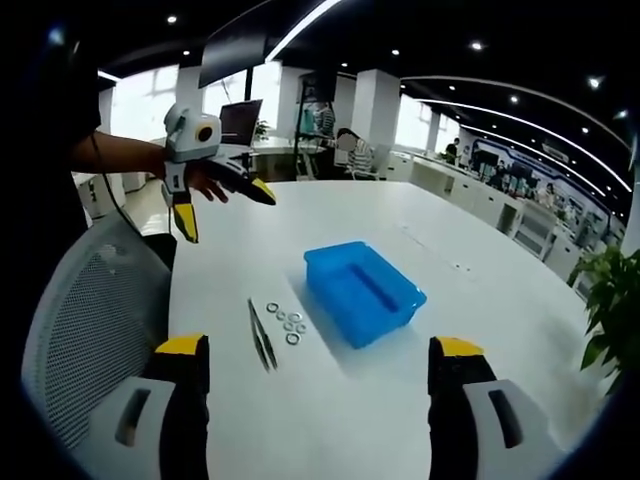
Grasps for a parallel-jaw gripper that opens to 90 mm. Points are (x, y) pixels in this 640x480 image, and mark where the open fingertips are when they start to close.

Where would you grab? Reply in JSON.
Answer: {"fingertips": [[372, 319], [391, 348]]}

